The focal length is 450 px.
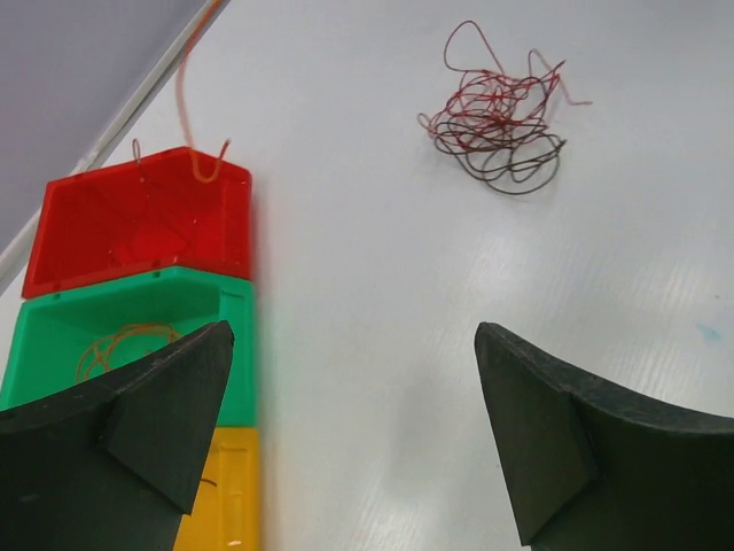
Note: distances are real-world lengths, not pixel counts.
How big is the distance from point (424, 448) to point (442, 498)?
0.035 m

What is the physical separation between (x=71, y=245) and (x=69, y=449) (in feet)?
1.351

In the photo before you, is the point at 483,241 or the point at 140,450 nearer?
the point at 140,450

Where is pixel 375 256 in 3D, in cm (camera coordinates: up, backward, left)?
(2.3, -40.1, -0.5)

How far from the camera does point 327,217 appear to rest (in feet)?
1.407

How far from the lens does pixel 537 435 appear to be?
0.316 ft

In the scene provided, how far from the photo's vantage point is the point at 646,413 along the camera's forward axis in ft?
0.236

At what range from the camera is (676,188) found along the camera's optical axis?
370 millimetres

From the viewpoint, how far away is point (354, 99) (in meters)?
0.482

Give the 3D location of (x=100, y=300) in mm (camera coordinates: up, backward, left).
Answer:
(-15, -355, 215)

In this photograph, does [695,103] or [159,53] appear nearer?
[695,103]

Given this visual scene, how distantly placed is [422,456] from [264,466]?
0.124 metres

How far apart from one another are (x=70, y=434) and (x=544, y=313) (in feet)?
1.102

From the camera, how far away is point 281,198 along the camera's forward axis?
449 millimetres

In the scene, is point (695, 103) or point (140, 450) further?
point (695, 103)

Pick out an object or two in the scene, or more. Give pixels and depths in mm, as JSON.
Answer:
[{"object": "red bin", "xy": [104, 230], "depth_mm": 445}]

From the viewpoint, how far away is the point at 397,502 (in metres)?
0.320

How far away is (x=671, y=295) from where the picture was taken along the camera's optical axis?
1.107 ft
